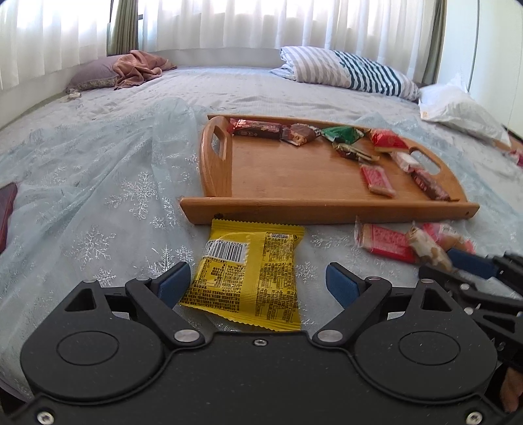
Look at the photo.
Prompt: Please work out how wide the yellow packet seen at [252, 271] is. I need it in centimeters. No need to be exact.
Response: 6 cm

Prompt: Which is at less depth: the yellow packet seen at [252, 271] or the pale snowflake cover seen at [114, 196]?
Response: The yellow packet

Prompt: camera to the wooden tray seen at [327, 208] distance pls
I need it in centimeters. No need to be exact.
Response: 21 cm

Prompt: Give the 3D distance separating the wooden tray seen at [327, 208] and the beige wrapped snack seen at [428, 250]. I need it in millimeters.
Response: 102 mm

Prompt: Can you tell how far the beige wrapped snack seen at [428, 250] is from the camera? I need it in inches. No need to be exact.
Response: 7 in

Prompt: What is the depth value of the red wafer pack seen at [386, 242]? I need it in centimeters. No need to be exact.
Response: 20 cm

